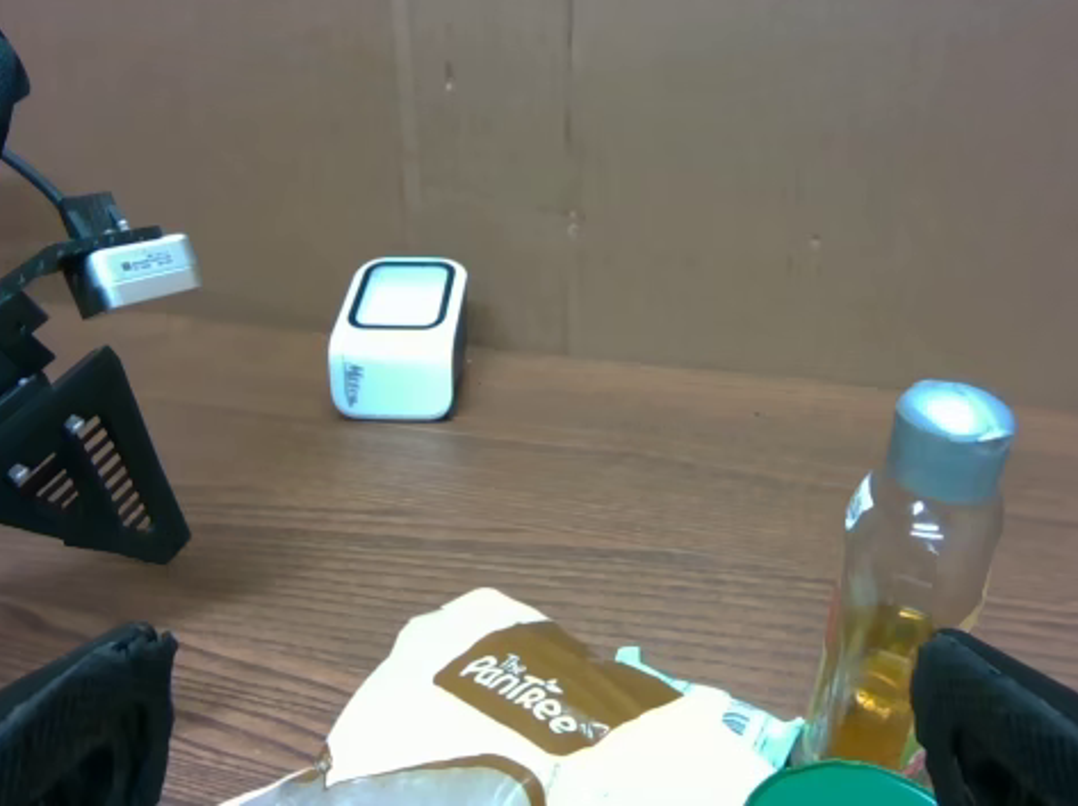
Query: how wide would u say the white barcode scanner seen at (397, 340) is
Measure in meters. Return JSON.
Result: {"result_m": 0.094}
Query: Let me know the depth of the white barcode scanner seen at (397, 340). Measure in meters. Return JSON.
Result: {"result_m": 0.523}
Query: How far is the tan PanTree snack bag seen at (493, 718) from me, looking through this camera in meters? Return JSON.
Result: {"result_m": 0.241}
